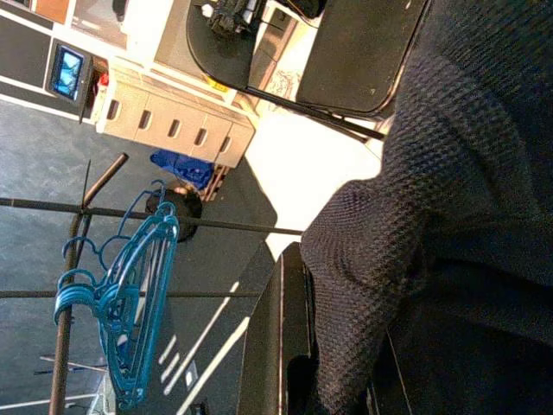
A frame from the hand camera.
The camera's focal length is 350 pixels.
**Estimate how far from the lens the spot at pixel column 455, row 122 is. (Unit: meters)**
Close to 0.056 meters.

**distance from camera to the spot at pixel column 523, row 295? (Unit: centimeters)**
Depth: 9.1 centimeters.

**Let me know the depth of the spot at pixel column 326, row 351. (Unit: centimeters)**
Somewhere near 6.1 centimeters.

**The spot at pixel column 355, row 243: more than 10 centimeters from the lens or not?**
no

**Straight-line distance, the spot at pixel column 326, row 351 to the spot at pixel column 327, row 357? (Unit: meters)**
~0.001 meters

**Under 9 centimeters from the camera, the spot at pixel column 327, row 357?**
yes

